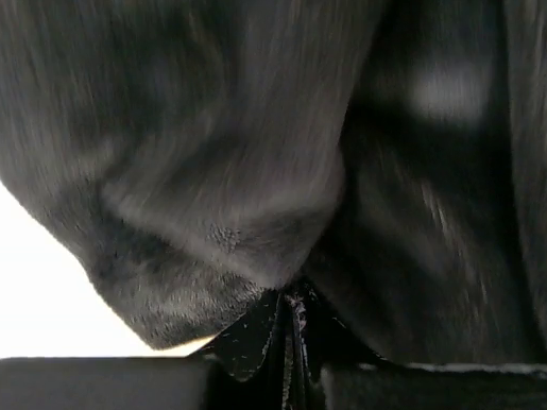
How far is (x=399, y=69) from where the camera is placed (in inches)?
4.24

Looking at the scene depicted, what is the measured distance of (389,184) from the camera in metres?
0.114

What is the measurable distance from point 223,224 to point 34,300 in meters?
0.134

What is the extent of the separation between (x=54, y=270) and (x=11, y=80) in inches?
4.01

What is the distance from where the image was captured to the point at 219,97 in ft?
0.364

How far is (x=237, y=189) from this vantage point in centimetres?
11.3

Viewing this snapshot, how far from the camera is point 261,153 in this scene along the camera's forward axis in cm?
11.1

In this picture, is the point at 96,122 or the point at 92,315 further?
the point at 92,315

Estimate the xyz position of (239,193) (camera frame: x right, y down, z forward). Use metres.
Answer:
(-0.009, -0.003, 0.114)

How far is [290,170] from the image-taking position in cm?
11.1

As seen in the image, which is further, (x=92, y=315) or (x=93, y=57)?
(x=92, y=315)

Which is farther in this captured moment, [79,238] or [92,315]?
[92,315]

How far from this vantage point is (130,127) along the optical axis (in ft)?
0.384

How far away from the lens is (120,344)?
0.634ft

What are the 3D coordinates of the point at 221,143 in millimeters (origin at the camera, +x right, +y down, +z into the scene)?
(-14, -16, 113)

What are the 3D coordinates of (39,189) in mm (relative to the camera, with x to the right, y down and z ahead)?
(-71, -4, 128)

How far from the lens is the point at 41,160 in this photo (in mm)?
124

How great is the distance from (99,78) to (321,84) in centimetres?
5.8

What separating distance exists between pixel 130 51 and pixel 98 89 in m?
0.014

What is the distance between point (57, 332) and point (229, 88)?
0.161m

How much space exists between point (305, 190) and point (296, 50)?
1.41 inches
